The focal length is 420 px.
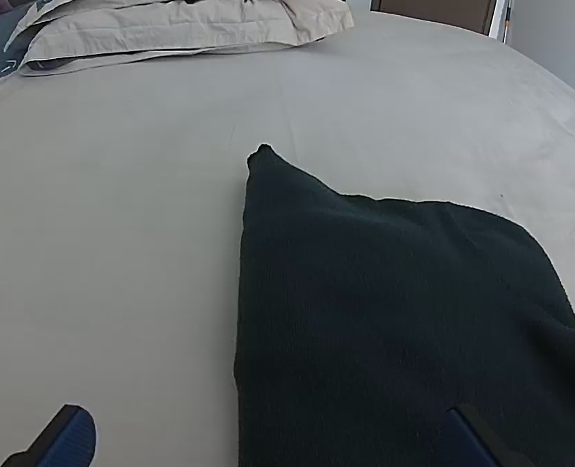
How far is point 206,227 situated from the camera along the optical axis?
357 millimetres

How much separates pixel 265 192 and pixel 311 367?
17.3cm

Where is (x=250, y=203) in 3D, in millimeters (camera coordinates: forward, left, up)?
(350, 31, 25)

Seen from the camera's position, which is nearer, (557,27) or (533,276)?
(533,276)

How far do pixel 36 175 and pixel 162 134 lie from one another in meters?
0.162

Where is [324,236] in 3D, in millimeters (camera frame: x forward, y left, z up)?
(297, -26, -2)

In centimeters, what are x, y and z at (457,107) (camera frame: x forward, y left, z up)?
(67.2, -29.6, 22.5)

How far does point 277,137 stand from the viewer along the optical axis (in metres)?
0.505

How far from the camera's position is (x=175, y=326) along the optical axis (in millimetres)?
275

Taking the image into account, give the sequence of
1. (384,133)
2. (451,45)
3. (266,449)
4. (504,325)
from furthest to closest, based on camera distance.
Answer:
(451,45)
(384,133)
(504,325)
(266,449)

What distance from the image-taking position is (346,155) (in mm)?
486

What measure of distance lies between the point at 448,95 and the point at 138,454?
74.5 centimetres

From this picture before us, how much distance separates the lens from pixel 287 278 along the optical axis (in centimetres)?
26.7

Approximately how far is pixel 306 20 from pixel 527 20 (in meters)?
2.189

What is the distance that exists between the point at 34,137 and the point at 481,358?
0.581 meters

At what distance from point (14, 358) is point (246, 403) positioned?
174 millimetres

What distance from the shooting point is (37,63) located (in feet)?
2.330

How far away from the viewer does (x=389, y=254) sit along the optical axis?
0.295 m

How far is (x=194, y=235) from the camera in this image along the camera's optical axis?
34.9 centimetres

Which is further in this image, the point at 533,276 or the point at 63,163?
the point at 63,163

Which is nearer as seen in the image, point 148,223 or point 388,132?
point 148,223

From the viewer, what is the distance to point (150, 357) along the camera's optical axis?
25.5 centimetres

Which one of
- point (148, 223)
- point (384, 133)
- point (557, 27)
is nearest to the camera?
point (148, 223)
